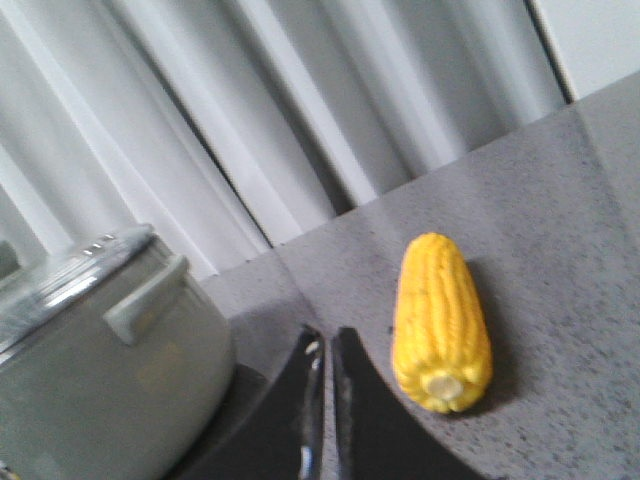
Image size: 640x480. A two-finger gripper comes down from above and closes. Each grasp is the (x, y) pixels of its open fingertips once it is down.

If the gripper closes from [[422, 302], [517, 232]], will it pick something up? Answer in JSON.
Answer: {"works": false, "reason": "finger_hits_object"}

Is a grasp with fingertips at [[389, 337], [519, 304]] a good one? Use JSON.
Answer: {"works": true}

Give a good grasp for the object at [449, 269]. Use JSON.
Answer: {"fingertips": [[387, 329], [514, 288]]}

